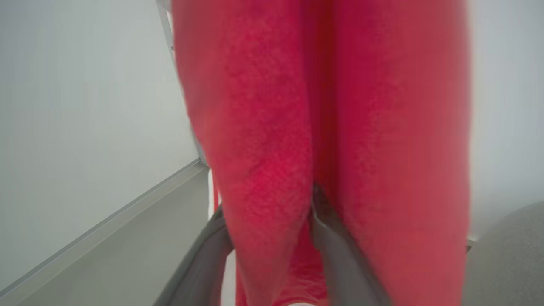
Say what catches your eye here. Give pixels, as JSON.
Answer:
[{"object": "hanging red clothing", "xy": [263, 127]}]

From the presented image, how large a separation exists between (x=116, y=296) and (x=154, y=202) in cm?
34.6

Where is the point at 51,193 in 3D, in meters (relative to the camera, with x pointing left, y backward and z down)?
(0.591, -0.547, 0.070)

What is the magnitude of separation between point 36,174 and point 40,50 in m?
0.30

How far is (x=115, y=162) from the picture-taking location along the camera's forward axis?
2.177 feet

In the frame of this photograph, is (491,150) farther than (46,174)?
No

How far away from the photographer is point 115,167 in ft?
2.19

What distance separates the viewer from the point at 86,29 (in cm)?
51.1

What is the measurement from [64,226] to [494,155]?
43.97 inches

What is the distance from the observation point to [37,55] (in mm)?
449

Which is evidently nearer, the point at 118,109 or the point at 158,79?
the point at 118,109

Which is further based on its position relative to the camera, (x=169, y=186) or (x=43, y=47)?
(x=169, y=186)

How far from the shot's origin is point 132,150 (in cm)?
69.8

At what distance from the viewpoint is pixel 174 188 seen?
89.7cm

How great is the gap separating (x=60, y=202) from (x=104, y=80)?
0.36 metres

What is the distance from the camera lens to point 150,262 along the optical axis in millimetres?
637

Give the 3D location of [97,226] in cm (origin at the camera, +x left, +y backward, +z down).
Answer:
(56.4, -67.3, 19.3)

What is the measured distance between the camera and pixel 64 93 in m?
0.51
